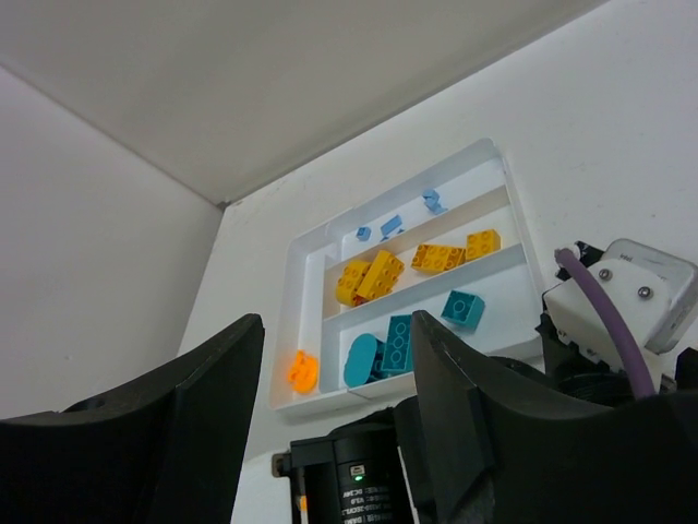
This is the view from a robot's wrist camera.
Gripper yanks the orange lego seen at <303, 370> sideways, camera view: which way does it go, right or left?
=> right
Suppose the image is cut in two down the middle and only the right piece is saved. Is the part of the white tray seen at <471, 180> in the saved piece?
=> yes
